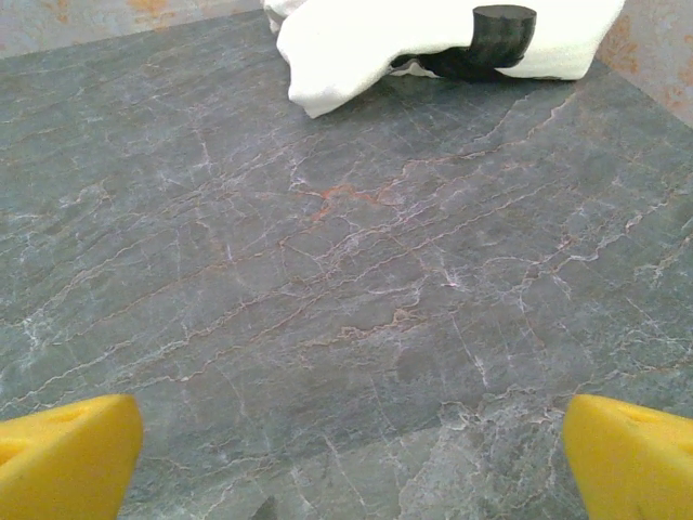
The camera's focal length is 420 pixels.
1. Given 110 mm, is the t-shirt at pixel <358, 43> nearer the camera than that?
No.
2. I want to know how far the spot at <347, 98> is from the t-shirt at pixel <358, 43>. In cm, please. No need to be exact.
About 3 cm, straight-line.
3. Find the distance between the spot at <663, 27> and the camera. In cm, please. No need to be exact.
It's roughly 30 cm from the lens.
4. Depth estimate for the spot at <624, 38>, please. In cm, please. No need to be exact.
33 cm or so.
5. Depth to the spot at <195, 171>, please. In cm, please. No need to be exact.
It's 25 cm away.
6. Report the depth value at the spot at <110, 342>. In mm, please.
About 179 mm.
